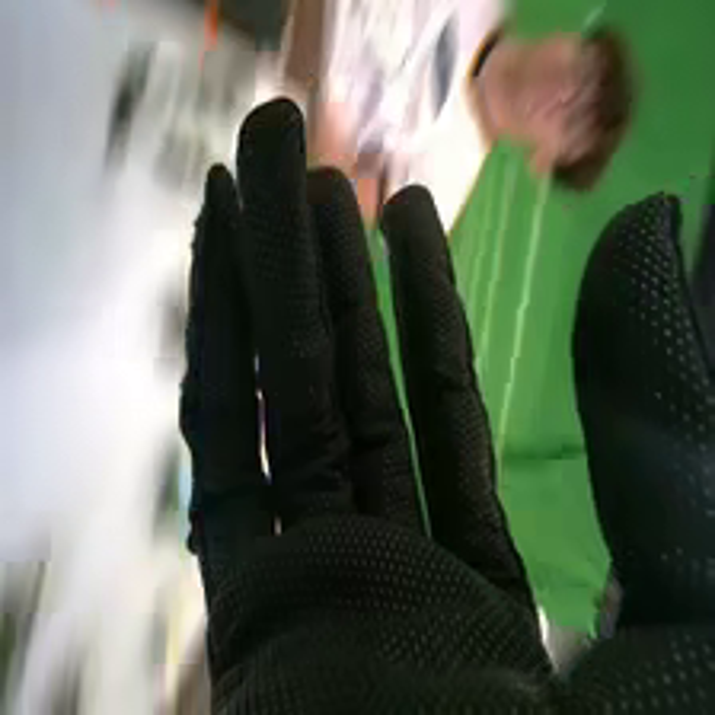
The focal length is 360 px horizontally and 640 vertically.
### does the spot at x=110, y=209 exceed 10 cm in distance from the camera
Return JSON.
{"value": true}

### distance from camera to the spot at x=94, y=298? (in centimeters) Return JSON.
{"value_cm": 18.2}

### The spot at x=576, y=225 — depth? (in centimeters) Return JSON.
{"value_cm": 116.5}

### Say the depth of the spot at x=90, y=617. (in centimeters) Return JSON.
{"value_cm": 20.5}

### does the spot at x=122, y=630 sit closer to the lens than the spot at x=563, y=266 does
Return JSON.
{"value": true}

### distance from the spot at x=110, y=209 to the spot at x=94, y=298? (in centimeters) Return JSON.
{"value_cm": 2.7}

